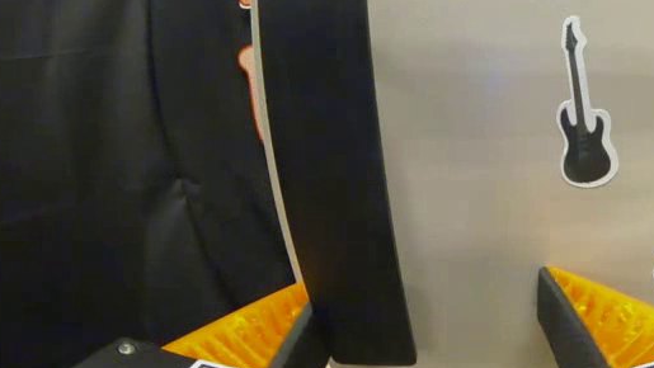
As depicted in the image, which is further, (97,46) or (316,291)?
(97,46)

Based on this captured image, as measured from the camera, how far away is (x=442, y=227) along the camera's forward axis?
14.1 cm

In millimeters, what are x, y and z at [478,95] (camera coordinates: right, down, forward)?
(48, -32, 123)

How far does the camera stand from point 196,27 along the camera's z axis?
35.19 inches

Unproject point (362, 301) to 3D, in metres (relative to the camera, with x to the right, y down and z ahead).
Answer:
(0.009, 0.043, 0.128)

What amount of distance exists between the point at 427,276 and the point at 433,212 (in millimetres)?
30

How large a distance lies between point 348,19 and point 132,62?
997mm

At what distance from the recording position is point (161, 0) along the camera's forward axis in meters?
0.91

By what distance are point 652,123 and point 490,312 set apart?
0.10 meters

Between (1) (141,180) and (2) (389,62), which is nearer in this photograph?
(2) (389,62)

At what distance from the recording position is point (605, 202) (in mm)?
121

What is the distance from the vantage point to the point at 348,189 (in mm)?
115

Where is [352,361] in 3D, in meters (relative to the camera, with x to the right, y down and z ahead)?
(0.005, 0.075, 0.140)

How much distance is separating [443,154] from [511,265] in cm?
5.5

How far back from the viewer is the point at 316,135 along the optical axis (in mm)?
111

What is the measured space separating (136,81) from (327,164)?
982 millimetres

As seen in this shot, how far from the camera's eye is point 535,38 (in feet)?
0.36

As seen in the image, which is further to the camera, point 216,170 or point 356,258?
point 216,170

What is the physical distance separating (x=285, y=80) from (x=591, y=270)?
0.431 feet

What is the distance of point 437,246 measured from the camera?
144mm

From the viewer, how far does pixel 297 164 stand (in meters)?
0.12
